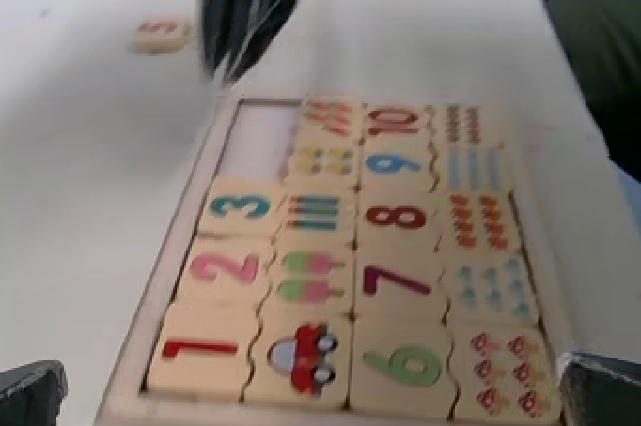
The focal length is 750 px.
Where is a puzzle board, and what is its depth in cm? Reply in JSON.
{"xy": [354, 278], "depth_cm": 24.1}
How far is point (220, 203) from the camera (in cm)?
27.4
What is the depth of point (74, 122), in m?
0.335
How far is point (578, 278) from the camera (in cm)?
24.5
